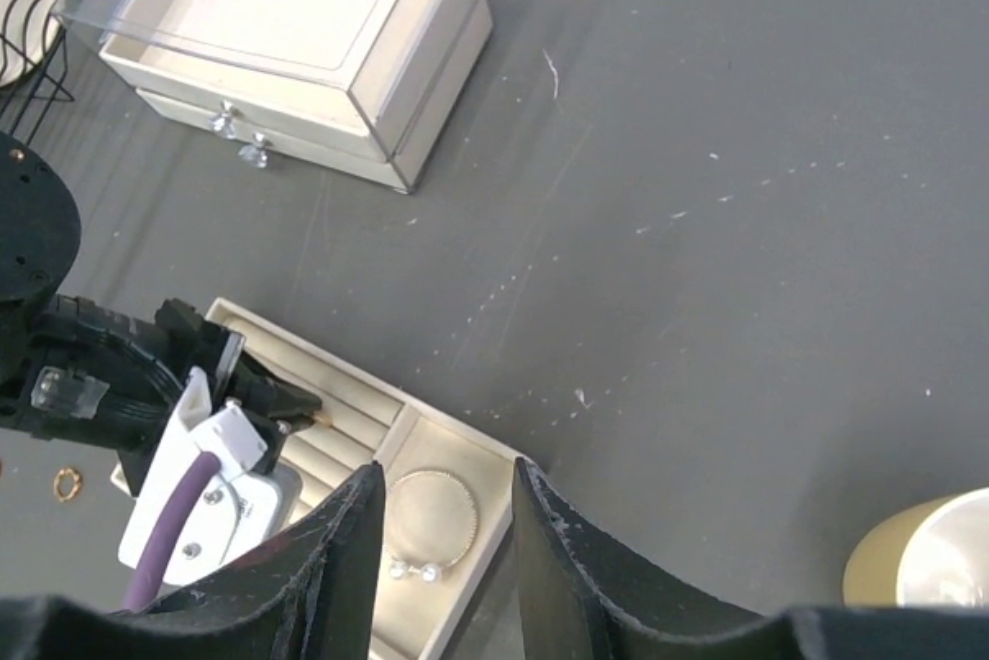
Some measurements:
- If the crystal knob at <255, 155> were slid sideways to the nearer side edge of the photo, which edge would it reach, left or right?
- Left
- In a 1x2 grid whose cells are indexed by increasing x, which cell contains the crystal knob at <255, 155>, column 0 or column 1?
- Column 0
